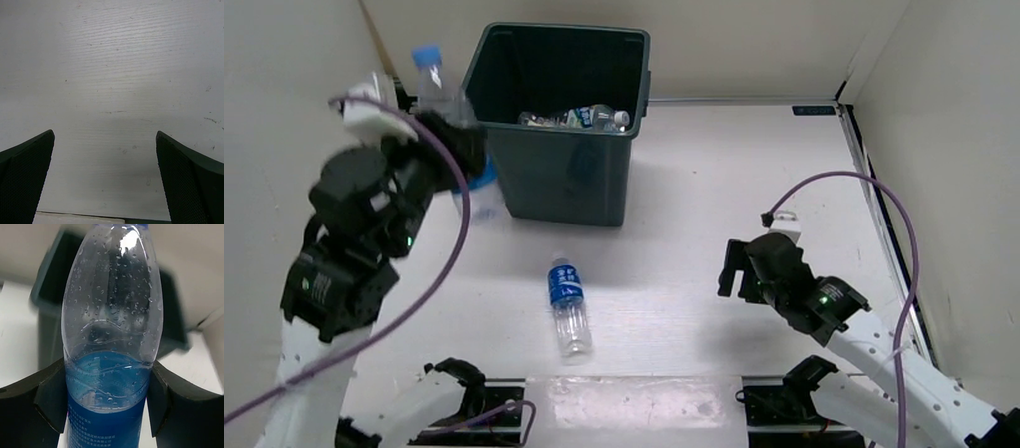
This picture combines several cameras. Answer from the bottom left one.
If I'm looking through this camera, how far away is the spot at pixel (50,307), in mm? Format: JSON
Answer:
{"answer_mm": 283}
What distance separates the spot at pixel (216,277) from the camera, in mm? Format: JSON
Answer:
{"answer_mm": 779}
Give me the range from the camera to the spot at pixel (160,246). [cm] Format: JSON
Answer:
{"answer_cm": 64.8}
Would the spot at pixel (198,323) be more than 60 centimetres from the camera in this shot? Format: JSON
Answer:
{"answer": true}
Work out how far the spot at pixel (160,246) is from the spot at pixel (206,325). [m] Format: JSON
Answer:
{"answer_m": 0.633}
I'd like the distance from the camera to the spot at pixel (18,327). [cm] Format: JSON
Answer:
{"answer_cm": 61.2}
